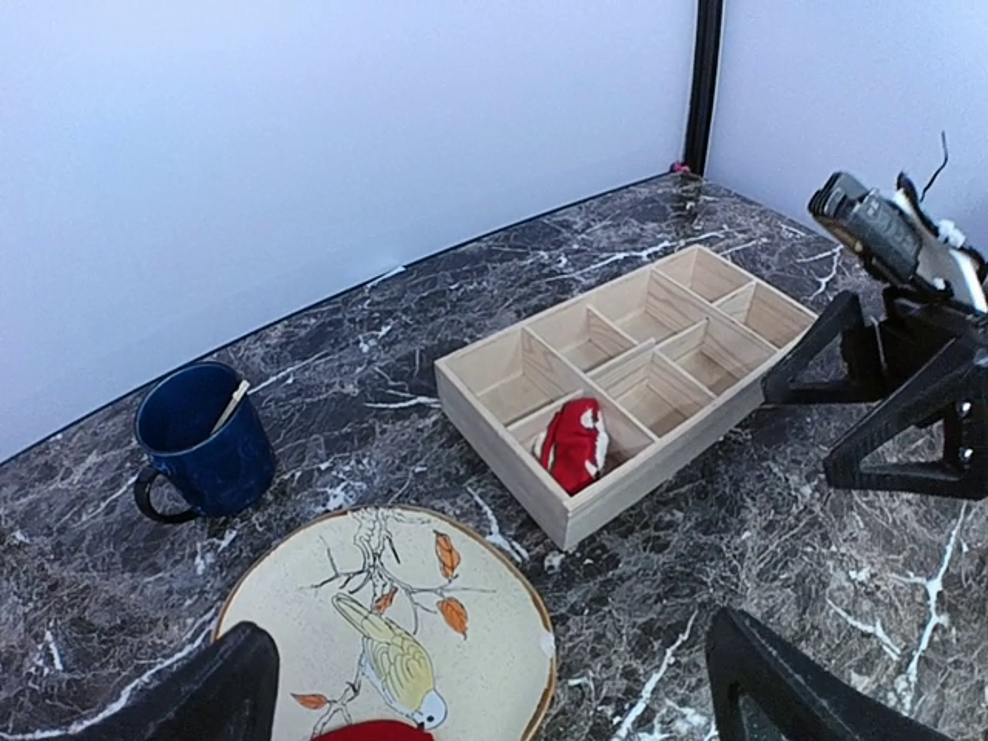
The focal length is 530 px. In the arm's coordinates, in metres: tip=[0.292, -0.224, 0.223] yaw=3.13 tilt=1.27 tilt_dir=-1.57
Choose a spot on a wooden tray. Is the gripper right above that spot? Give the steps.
Wooden tray: pixel (510, 462)
Going straight down, the gripper lands: below the picture
Offset right in the picture ~ 0.009 m
Offset up in the picture ~ 0.188 m
Picture right, in the arm's axes = (cos(yaw), sin(yaw)) = (cos(3.13), sin(3.13)) = (-1.000, 0.012)
Picture up, in the arm's axes = (-sin(yaw), cos(yaw)) = (-0.012, -1.000)
Move = offset right * picture right + offset up * picture up = 0.009 * (-1.000, 0.012) + 0.188 * (-0.012, -1.000) = (-0.011, -0.188) m
Goal = tip + move = (0.292, -0.224) + (-0.011, -0.188) = (0.281, -0.412) m
Length of the move = sqrt((-0.011)**2 + (-0.188)**2) = 0.188 m
Lined up (within 0.02 m)? 0.188 >= 0.02, so no
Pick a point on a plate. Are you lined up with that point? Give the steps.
Plate: pixel (388, 616)
Going straight down, the gripper lands: below the picture
Offset right in the picture ~ -0.069 m
Offset up in the picture ~ 0.091 m
Picture right, in the arm's axes = (cos(yaw), sin(yaw)) = (cos(3.13), sin(3.13)) = (-1.000, 0.012)
Picture up, in the arm's axes = (-sin(yaw), cos(yaw)) = (-0.012, -1.000)
Move = offset right * picture right + offset up * picture up = -0.069 * (-1.000, 0.012) + 0.091 * (-0.012, -1.000) = (0.068, -0.092) m
Goal = tip + move = (0.292, -0.224) + (0.068, -0.092) = (0.360, -0.316) m
Length of the move = sqrt(0.068**2 + (-0.092)**2) = 0.114 m
Lined up (within 0.02 m)? 0.114 >= 0.02, so no
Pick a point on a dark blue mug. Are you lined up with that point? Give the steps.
Dark blue mug: pixel (201, 448)
Going straight down, the gripper lands: below the picture
Offset right in the picture ~ -0.187 m
Offset up in the picture ~ 0.165 m
Picture right, in the arm's axes = (cos(yaw), sin(yaw)) = (cos(3.13), sin(3.13)) = (-1.000, 0.012)
Picture up, in the arm's axes = (-sin(yaw), cos(yaw)) = (-0.012, -1.000)
Move = offset right * picture right + offset up * picture up = -0.187 * (-1.000, 0.012) + 0.165 * (-0.012, -1.000) = (0.185, -0.167) m
Goal = tip + move = (0.292, -0.224) + (0.185, -0.167) = (0.477, -0.391) m
Length of the move = sqrt(0.185**2 + (-0.167)**2) = 0.249 m
Lined up (within 0.02 m)? 0.249 >= 0.02, so no
